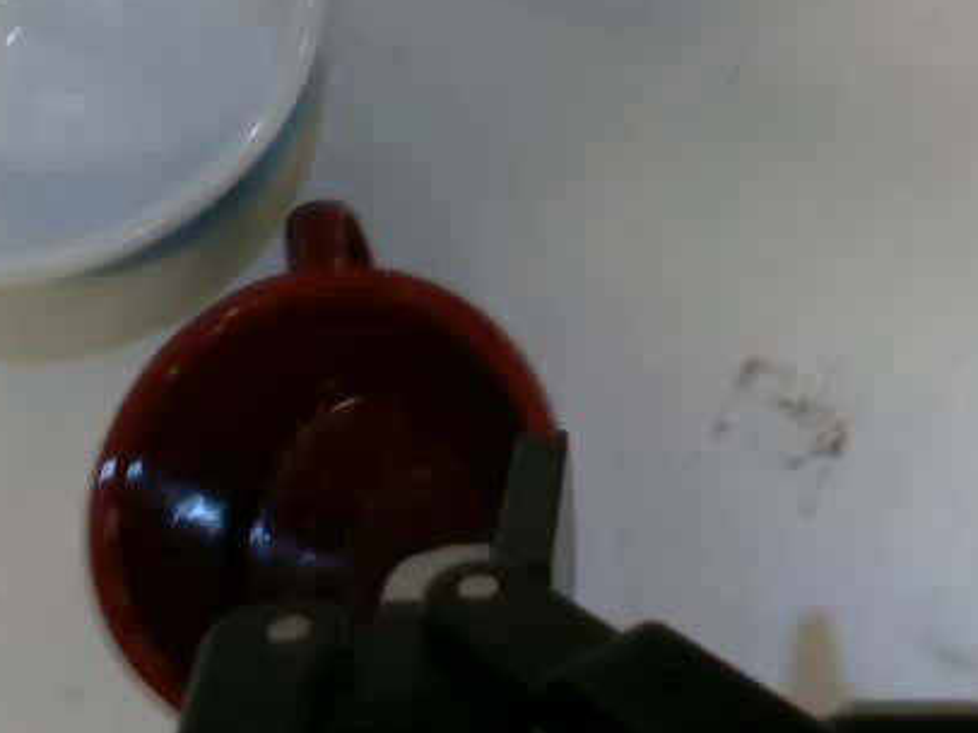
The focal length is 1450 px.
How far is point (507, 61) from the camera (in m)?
0.43
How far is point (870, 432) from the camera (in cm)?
39.0
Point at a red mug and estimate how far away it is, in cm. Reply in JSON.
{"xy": [299, 473], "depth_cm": 39.0}
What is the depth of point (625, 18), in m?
0.43
